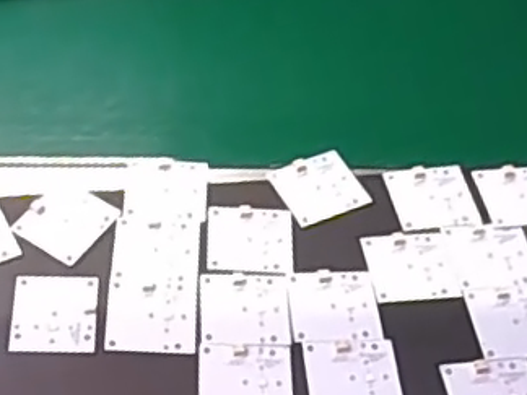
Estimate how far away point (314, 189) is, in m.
0.558
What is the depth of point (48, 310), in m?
0.500
